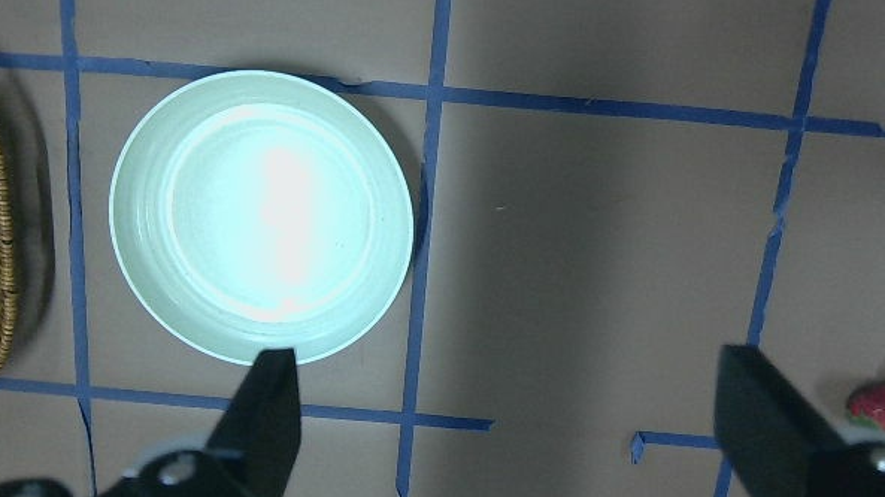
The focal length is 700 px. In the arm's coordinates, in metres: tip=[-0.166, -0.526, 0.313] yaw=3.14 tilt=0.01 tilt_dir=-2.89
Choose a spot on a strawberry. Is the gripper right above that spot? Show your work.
Strawberry: pixel (872, 406)
Spot straight below the gripper: (479, 162)
Error right in the picture ≈ 0.272 m
Error up in the picture ≈ -0.177 m
Picture right, in the arm's axes = (cos(yaw), sin(yaw)) = (cos(3.14), sin(3.14)) = (-1.000, 0.002)
Picture up, in the arm's axes = (-sin(yaw), cos(yaw)) = (-0.002, -1.000)
Move = error right × picture right + error up × picture up = 0.272 × (-1.000, 0.002) + (-0.177) × (-0.002, -1.000) = (-0.272, 0.178) m
Goal = tip + move = (-0.166, -0.526) + (-0.272, 0.178) = (-0.438, -0.348) m
Distance to move = √((-0.272)² + 0.178²) = 0.325 m
Lined up (within 0.02 m)? 0.325 ≥ 0.02, so no
